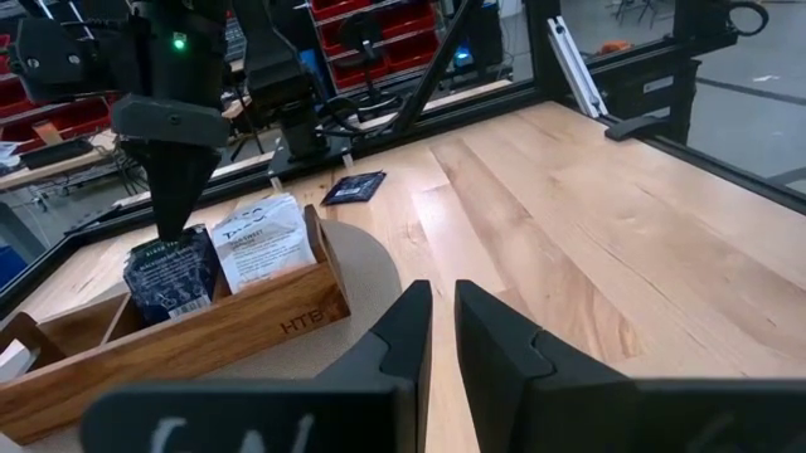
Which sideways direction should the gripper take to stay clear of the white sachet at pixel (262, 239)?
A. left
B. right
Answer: B
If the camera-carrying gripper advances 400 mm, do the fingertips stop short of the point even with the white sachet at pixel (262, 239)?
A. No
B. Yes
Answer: A
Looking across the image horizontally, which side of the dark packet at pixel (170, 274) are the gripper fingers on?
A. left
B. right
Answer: B
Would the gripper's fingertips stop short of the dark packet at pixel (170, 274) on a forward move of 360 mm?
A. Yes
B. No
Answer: B
